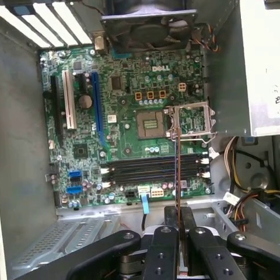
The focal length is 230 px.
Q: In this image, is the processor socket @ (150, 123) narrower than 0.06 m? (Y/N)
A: Y.
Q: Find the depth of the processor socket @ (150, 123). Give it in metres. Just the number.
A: 0.352
